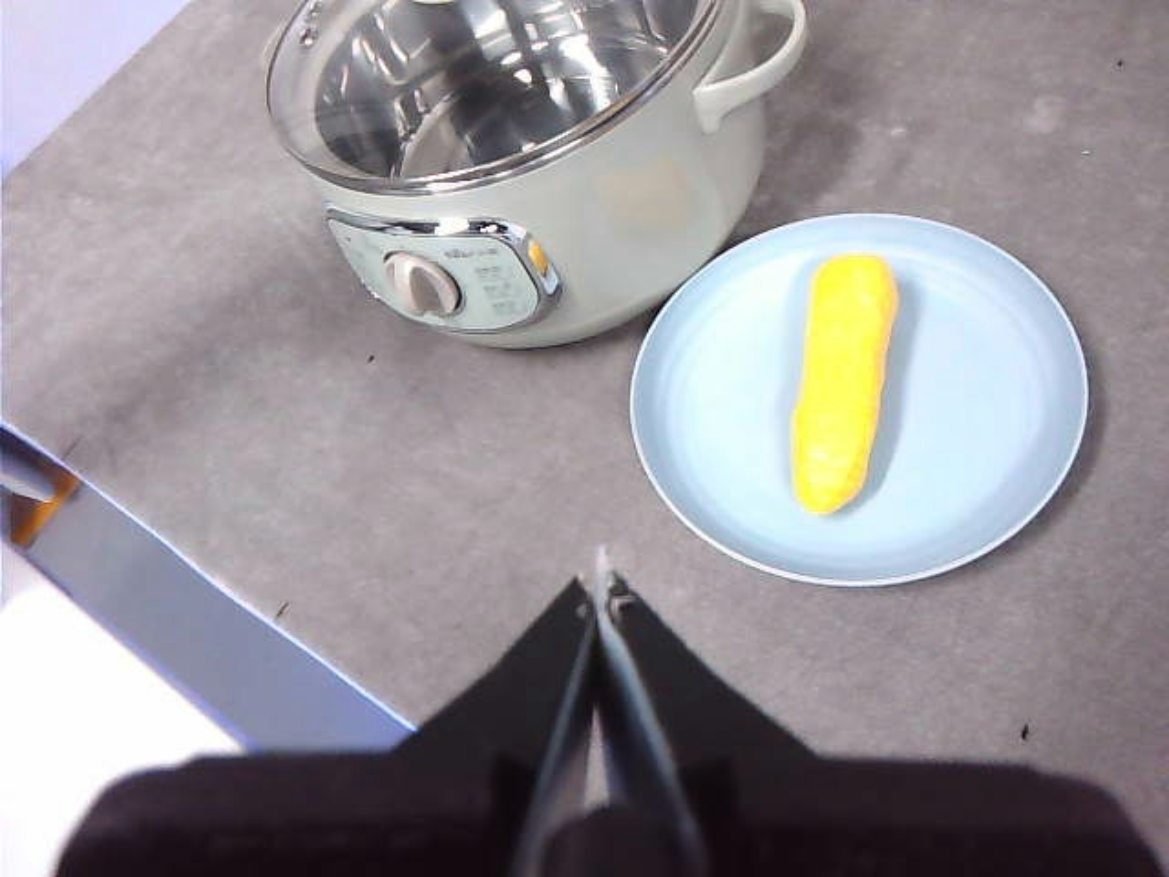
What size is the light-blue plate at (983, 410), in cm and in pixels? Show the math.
Actual size: about 19.9 cm
Opposite edges: (633, 388), (1085, 411)
Size in pixels = sqrt((1085 - 633)^2 + (411 - 388)^2) = 453 px
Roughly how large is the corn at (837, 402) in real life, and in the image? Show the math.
Actual size: about 12.5 cm
Opposite edges: (821, 511), (860, 255)
Size in pixels = sqrt((860 - 821)^2 + (511 - 255)^2) = 259 px
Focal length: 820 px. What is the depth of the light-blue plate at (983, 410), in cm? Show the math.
Depth = focal length * actual size / size in pixels = 820 * 19.9 / 453 = 36.0 cm
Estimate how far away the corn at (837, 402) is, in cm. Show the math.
Depth = focal length * actual size / size in pixels = 820 * 12.5 / 259 = 39.6 cm
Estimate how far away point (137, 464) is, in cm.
51.1
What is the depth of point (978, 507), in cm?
35.3
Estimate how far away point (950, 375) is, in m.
0.387
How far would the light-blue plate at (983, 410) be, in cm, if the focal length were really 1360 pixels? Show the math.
Depth = focal length * actual size / size in pixels = 1360 * 19.9 / 453 = 59.7 cm
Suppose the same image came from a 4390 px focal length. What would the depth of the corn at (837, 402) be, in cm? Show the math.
Depth = focal length * actual size / size in pixels = 4390 * 12.5 / 259 = 211.9 cm
